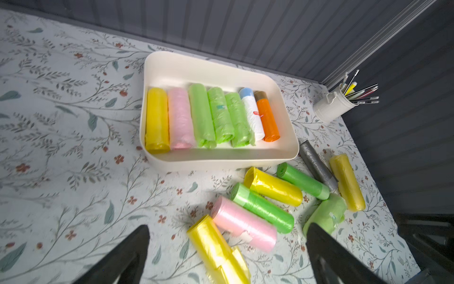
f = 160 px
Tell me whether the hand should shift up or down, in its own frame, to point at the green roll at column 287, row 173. Go down.
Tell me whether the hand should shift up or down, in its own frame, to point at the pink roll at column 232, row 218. You'd move down.
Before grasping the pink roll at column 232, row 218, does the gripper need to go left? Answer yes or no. No
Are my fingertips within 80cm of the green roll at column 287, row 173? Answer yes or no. Yes
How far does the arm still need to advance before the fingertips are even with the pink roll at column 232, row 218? Something like 5.5in.
